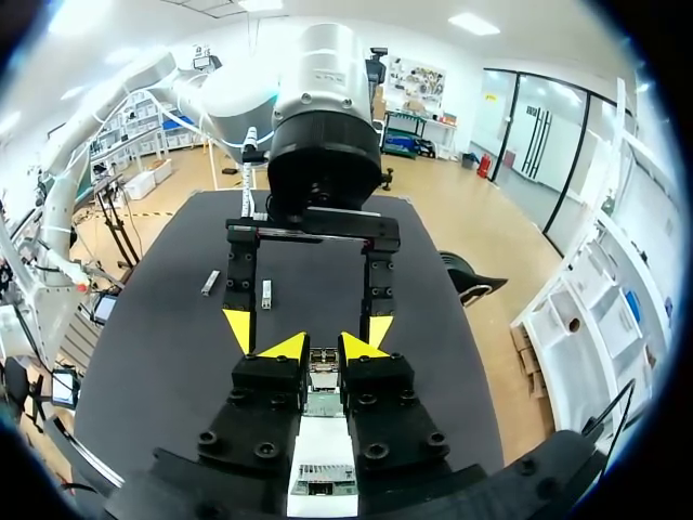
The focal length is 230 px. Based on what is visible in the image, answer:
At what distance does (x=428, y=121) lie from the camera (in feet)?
11.010

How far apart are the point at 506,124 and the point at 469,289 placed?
13.272ft

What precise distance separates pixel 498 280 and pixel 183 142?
4954 millimetres

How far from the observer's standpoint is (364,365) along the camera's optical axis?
0.268 ft

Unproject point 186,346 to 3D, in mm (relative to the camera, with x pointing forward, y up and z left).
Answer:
(275, -142, 221)

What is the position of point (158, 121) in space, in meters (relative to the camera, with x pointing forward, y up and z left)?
(2.964, 2.585, 3.429)

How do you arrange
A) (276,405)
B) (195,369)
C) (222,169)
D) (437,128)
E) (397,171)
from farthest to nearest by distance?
(437,128) > (397,171) > (222,169) > (195,369) > (276,405)

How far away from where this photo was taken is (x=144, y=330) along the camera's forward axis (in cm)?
27.3

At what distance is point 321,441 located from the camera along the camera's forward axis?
0.658ft

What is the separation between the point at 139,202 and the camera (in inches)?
80.61

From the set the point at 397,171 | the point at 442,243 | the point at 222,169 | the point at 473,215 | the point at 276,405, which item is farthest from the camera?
the point at 397,171

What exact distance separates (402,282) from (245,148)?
1.136 feet

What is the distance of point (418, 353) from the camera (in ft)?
0.994

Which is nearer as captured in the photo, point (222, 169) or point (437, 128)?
point (222, 169)

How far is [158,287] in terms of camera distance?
13.53 inches

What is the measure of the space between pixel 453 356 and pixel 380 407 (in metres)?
0.311

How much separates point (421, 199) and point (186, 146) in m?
4.298

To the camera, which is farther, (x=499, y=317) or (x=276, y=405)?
(x=499, y=317)

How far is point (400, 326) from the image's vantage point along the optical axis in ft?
1.117

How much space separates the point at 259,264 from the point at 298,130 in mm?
343

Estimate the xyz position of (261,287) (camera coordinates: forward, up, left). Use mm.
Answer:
(378, -60, 122)

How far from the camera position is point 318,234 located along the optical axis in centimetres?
16.5

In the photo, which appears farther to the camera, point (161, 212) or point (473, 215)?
point (473, 215)
